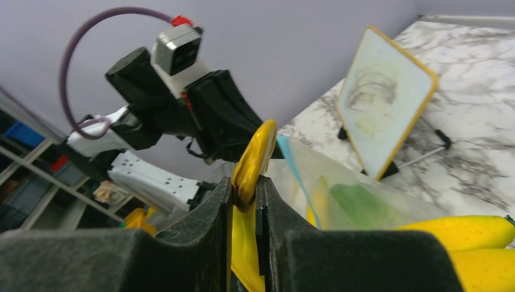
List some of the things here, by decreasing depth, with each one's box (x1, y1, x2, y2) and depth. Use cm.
metal shelf rack: [0, 139, 133, 230], 231.3 cm
blue plastic bin: [4, 121, 44, 148], 193.9 cm
black metal stand: [337, 117, 452, 179], 48.7 cm
white yellow-edged board: [336, 26, 437, 179], 47.1 cm

